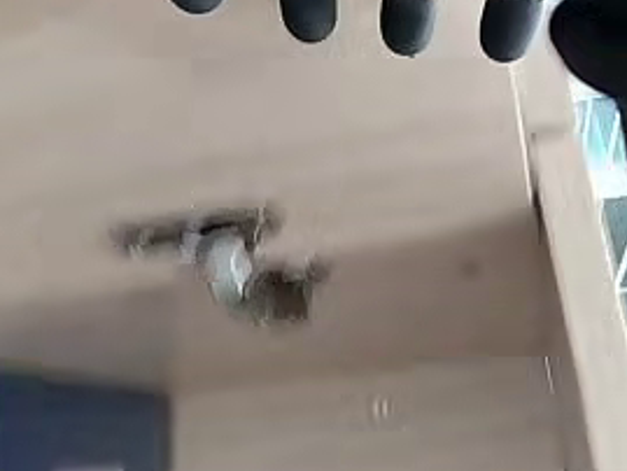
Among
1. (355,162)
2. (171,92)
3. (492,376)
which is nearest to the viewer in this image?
(171,92)

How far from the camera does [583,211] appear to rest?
0.833 feet

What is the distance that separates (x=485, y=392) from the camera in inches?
20.14

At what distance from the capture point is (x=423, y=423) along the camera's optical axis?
1.721 ft

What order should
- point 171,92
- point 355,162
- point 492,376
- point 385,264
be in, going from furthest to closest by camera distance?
point 492,376 → point 385,264 → point 355,162 → point 171,92

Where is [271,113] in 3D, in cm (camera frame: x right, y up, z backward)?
(-1.3, 3.9, -23.3)

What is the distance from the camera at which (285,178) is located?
0.265 metres

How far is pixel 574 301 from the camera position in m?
0.246

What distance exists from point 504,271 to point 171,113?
18.1cm

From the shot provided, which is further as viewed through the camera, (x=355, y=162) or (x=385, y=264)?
(x=385, y=264)

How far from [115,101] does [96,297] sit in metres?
0.137

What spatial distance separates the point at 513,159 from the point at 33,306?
232mm

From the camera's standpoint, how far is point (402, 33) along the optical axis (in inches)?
6.96

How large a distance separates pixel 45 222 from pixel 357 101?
132mm

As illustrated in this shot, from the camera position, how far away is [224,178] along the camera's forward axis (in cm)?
26.1

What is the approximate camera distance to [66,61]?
215 mm

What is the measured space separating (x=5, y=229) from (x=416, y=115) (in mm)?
164

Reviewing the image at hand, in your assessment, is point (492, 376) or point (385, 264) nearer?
point (385, 264)

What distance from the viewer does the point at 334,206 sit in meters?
0.284

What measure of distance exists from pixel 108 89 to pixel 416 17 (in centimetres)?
10.2

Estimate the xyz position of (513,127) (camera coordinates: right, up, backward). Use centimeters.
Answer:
(6.8, 3.7, -24.4)

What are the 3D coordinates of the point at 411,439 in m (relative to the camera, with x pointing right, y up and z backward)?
(0.071, -0.145, -0.525)

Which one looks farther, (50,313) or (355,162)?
(50,313)
